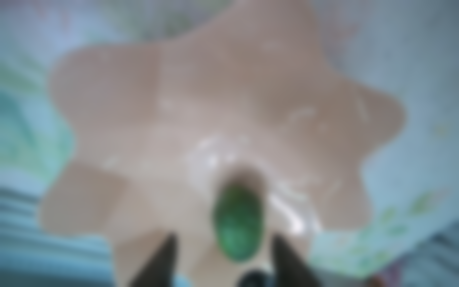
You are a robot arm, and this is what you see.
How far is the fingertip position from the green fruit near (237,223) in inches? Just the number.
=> 2
